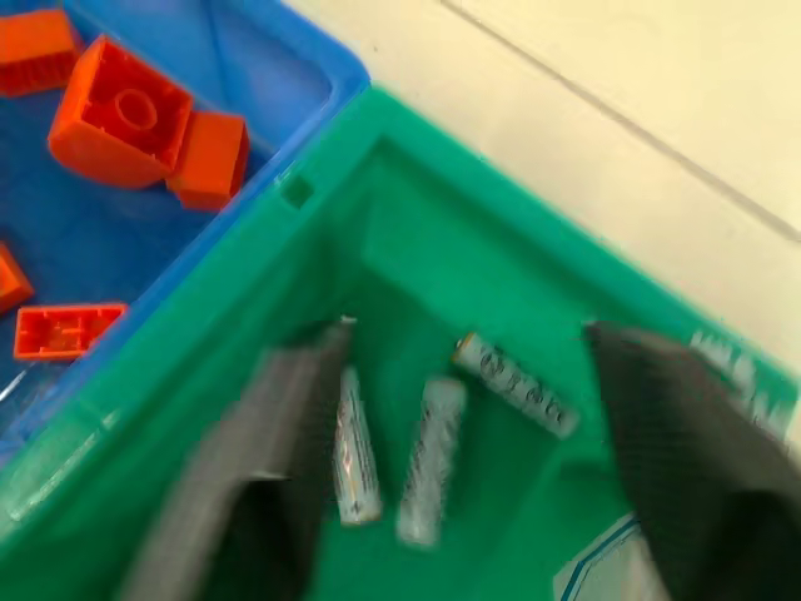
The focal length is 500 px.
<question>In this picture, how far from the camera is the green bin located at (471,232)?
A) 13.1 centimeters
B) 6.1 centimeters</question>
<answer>A</answer>
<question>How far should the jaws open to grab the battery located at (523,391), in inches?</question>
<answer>0.5 inches</answer>
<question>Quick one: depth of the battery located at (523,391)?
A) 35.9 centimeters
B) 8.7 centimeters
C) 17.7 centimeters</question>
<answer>C</answer>
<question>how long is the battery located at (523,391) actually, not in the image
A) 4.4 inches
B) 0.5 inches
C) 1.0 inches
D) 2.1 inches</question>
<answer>D</answer>
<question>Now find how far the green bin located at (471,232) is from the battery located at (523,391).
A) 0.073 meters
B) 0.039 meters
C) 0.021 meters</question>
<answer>A</answer>
